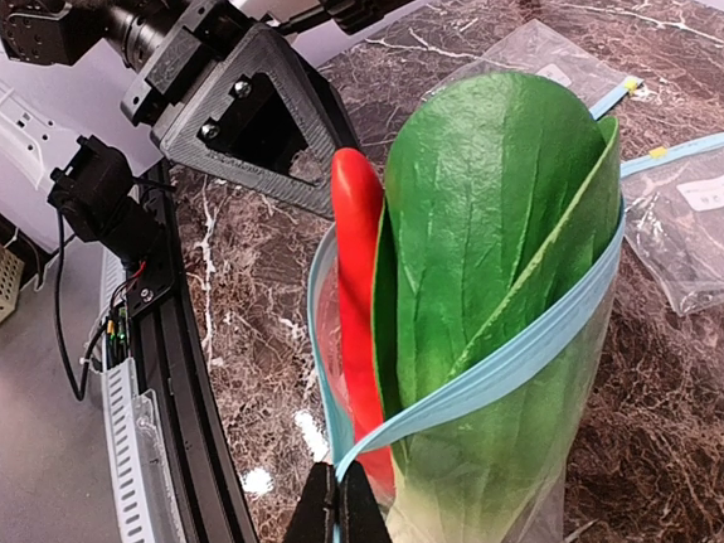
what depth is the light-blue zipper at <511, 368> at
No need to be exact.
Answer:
10 centimeters.
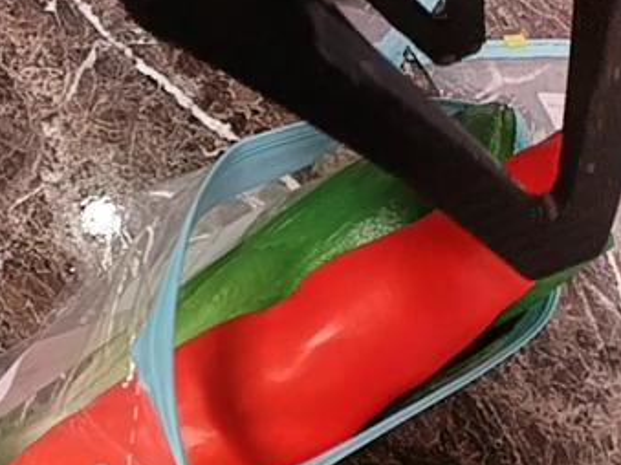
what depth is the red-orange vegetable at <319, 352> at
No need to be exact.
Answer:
11 centimeters.
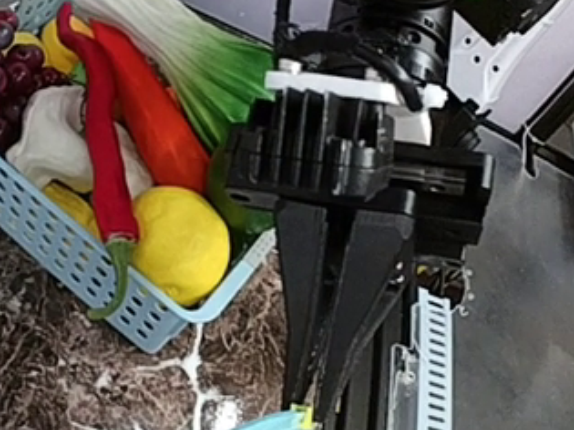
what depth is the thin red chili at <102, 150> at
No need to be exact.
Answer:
38 centimeters.
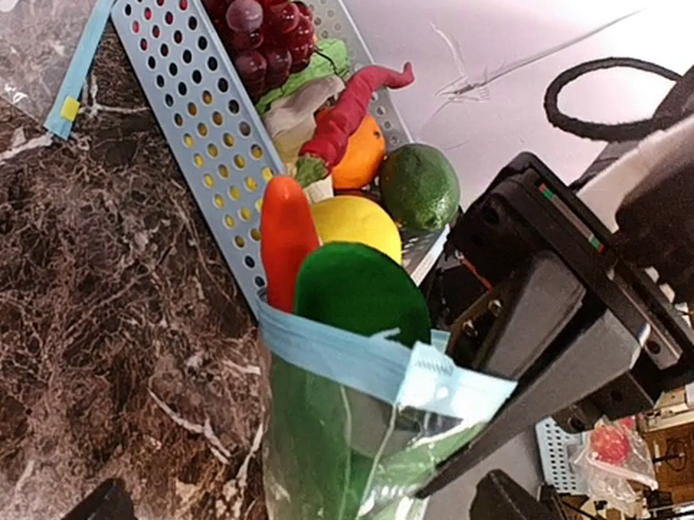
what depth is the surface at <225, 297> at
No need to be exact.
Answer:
32 centimeters.
